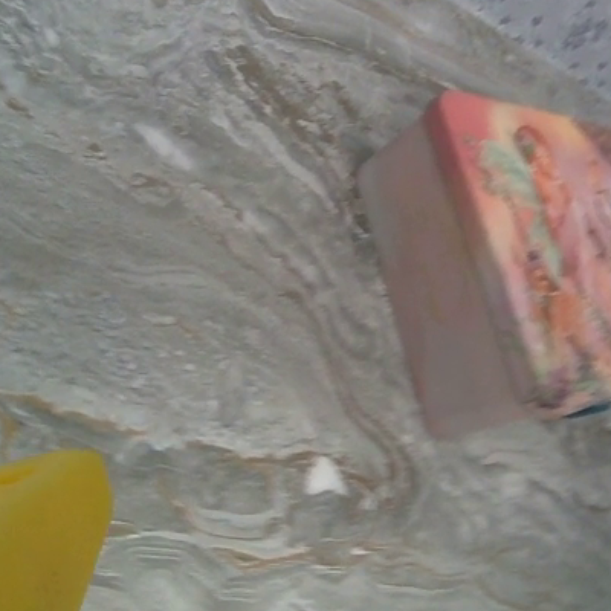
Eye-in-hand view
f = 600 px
If the gripper were to line up with the small white fleck, would it shift left or right? Use a full sentence.
With respect to the fingers, the small white fleck is located on the left.
Check whether the pink illustrated box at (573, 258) lies right of the TCP. (Y/N)
Y
How far does the arm still need to advance before the fingertips are even with the small white fleck (centimeters)? Use a full sentence.
The remaining forward travel before the fingers are even with the small white fleck is 14.2 centimetres.
